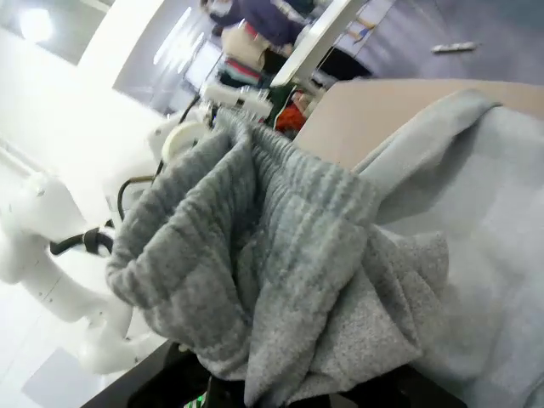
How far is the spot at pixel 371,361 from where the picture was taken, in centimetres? 7.3 centimetres.
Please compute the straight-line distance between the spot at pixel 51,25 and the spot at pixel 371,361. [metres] Best guess: 4.879 metres.
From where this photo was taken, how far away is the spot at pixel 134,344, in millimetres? Around 691 millimetres.
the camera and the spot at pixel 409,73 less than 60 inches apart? no
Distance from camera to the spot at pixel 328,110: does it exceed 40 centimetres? yes
